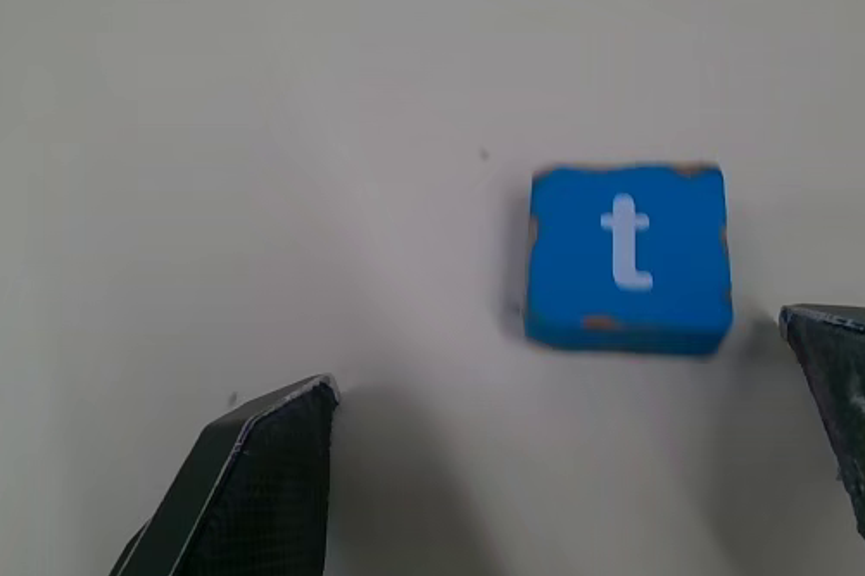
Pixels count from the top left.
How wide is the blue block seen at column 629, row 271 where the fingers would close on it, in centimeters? Around 2.9 cm
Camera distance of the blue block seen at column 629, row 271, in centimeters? Around 10.0 cm
